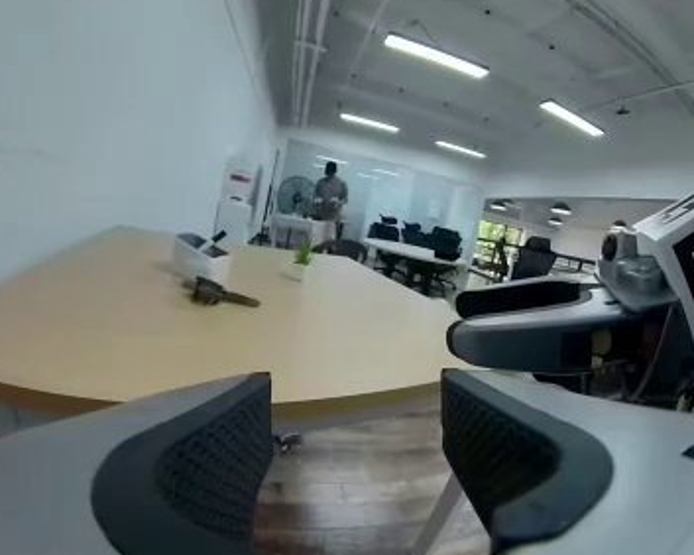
Of the point at (177,182) and the clip seen at (217,292), nearest the camera position is the clip seen at (217,292).
Of the point at (443,95) and the point at (494,422), nearest the camera position is the point at (494,422).
Of the point at (584,178) and the point at (567,67), nearest the camera position is the point at (567,67).
Of the point at (276,412) and the point at (610,132), nearest the camera position is the point at (276,412).
The straight-line distance between the point at (443,95) and the clip seen at (217,292) is 5.69 m.
